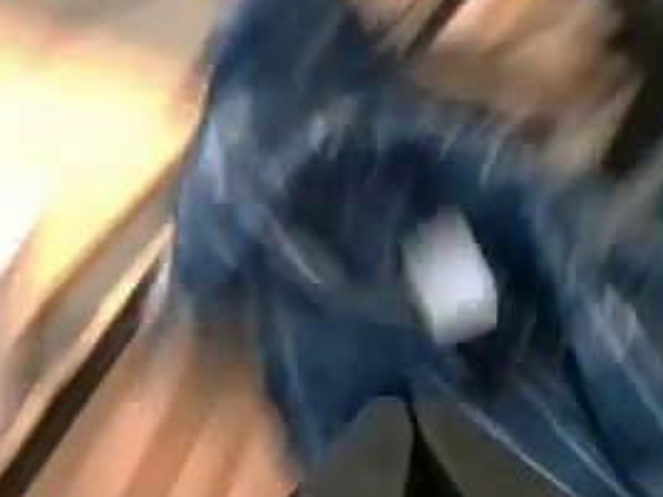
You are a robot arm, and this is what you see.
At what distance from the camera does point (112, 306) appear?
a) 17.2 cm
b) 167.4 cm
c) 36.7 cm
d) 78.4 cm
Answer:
d
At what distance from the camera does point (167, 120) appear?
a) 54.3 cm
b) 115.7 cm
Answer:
b
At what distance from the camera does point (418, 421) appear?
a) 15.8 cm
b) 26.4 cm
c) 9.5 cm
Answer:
c
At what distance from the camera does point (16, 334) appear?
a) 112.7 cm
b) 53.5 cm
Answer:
b
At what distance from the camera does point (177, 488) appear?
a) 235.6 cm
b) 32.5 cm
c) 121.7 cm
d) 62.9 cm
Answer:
d
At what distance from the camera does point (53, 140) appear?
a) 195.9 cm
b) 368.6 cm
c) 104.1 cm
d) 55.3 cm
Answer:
c
